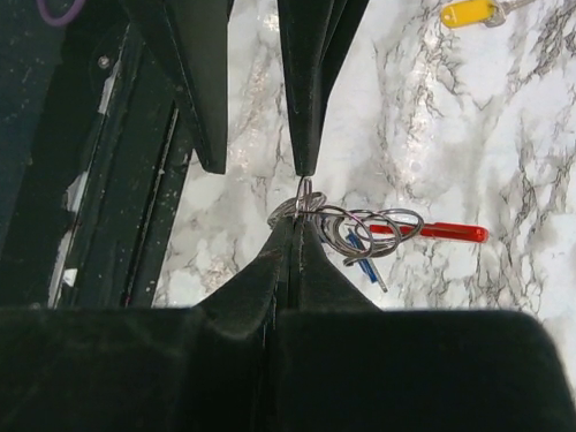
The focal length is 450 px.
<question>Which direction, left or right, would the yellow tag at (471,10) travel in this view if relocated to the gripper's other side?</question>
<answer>left</answer>
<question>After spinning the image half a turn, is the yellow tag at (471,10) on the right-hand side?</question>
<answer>no</answer>
